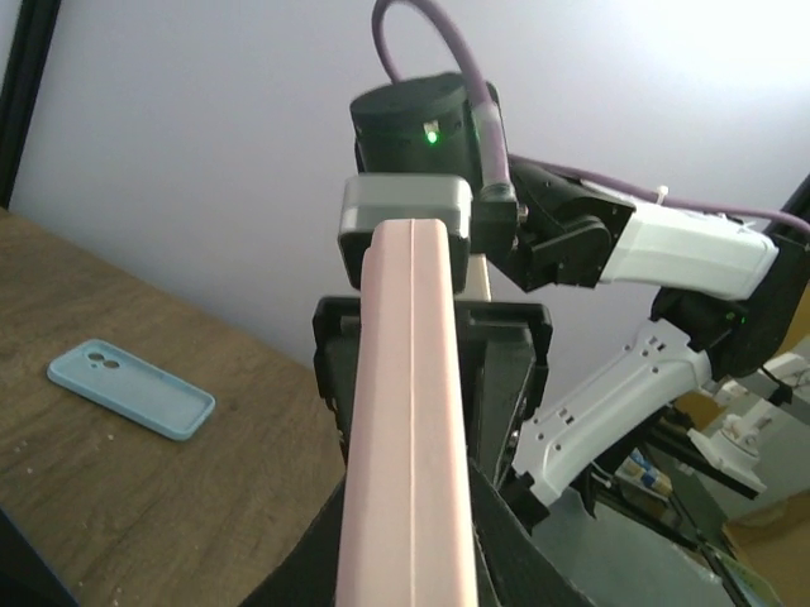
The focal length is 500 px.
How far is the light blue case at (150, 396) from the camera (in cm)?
51.0
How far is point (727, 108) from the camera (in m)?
0.631
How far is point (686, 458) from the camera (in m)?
1.266
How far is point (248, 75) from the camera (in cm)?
67.8
